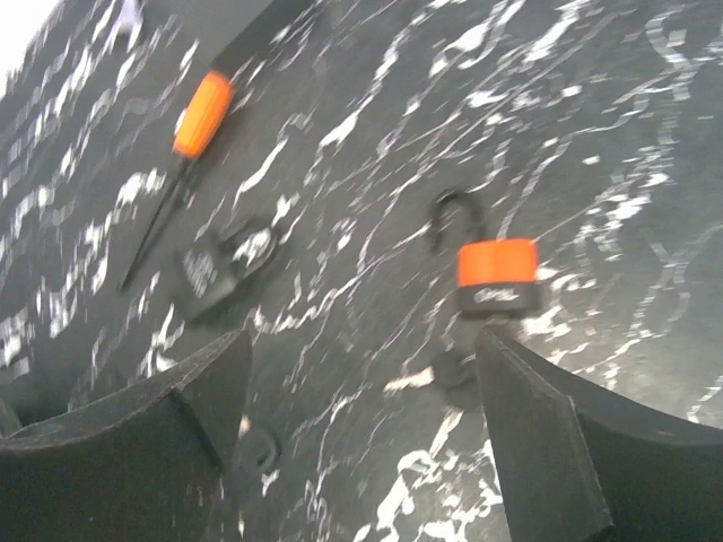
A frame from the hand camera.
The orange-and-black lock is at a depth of 27.2 centimeters.
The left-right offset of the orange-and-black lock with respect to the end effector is 8.0 centimeters to the right.
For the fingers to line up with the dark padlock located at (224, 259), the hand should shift 9.0 centimeters to the left.
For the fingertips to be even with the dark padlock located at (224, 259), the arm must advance 14.3 centimeters.
